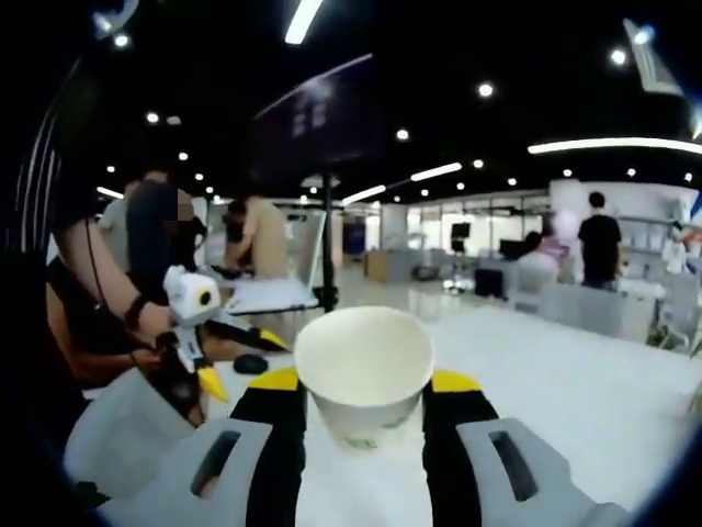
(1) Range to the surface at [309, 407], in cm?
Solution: 39.5
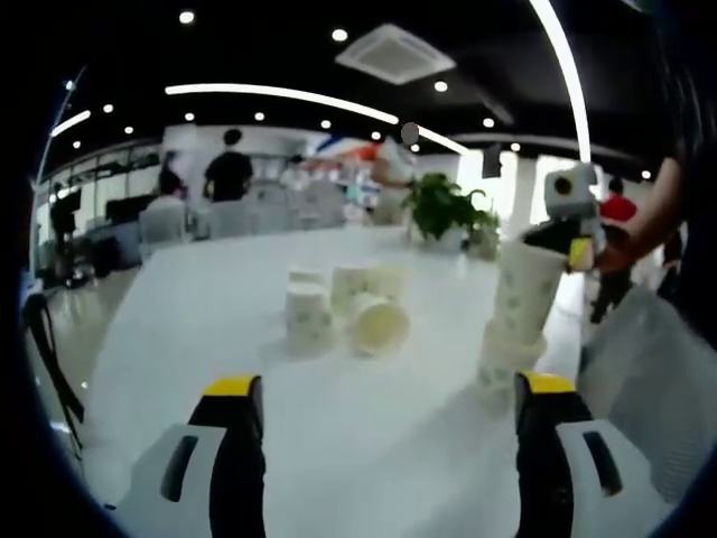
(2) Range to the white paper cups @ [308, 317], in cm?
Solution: 27.1
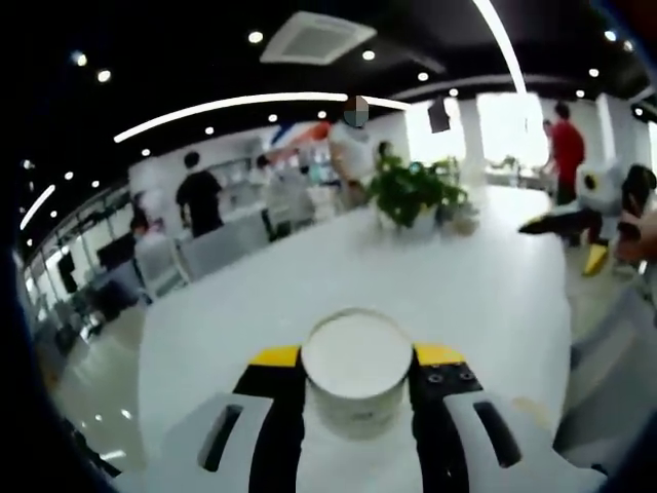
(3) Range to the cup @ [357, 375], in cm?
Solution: 8.1
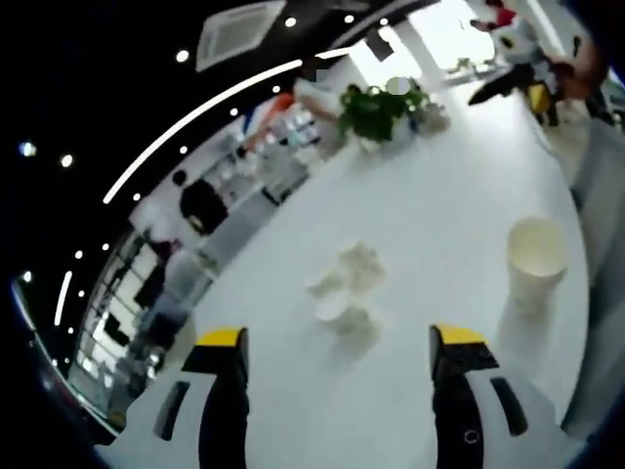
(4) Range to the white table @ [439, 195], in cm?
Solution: 42.1
